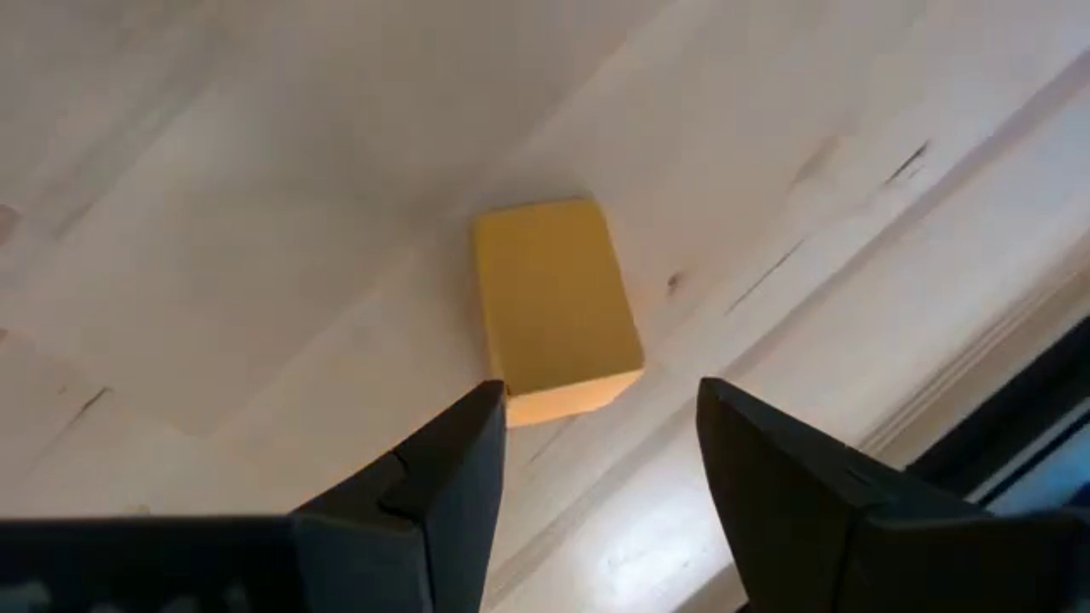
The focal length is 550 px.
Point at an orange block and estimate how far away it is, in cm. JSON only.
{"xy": [554, 307], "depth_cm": 11.9}
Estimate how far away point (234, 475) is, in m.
0.133
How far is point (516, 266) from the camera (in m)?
0.122
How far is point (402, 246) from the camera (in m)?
0.122
